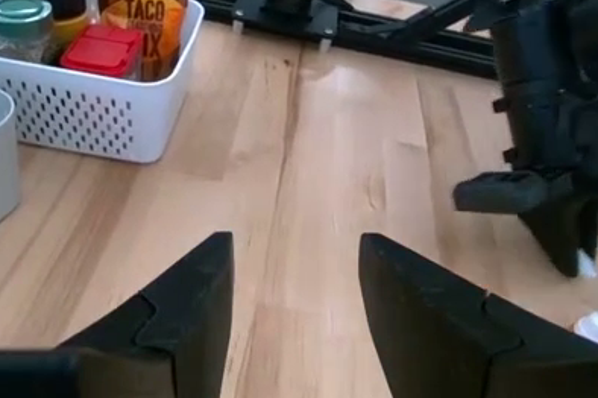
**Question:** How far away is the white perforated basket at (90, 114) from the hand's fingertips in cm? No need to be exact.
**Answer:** 29

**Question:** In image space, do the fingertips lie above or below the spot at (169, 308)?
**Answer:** above

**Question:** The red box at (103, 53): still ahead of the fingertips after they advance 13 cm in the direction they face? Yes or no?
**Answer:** yes

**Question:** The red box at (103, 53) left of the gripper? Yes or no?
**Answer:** yes

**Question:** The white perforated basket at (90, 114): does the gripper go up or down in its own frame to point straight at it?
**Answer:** down

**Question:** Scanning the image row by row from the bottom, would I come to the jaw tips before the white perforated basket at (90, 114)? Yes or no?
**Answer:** yes

